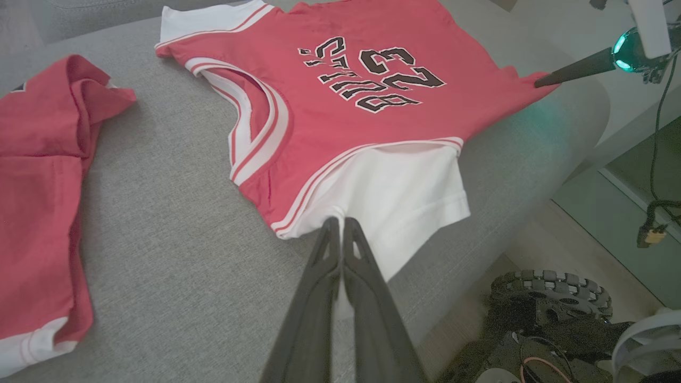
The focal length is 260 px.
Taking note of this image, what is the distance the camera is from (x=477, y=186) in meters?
0.287

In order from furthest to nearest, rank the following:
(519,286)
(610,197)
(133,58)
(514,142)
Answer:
(610,197), (519,286), (514,142), (133,58)

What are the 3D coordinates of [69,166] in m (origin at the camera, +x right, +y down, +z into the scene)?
(-0.201, -0.027, 0.183)

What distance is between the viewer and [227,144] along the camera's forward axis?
233 millimetres

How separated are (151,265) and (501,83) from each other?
0.436 m

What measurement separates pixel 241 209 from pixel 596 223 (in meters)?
1.055

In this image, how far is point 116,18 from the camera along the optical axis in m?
0.407

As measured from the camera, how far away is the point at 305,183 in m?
0.197

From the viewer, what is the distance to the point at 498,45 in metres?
0.436

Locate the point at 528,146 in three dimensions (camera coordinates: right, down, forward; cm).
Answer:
(25.0, -7.6, 34.0)

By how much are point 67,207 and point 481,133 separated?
40.1 cm

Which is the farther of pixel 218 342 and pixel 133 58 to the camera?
pixel 133 58

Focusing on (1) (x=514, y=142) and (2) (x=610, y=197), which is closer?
(1) (x=514, y=142)

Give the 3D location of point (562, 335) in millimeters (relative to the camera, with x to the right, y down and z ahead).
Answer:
(364, 219, 411)

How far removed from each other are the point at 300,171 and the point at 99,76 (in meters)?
0.181

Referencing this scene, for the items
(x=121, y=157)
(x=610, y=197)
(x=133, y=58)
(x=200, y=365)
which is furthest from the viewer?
(x=610, y=197)

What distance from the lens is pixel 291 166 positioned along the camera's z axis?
214 mm

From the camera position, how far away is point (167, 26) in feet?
1.026

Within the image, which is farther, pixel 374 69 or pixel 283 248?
pixel 374 69

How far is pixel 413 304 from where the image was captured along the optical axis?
222 millimetres

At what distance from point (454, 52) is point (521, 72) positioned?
0.134 m

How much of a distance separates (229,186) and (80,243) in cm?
10.8

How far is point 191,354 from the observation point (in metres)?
0.165
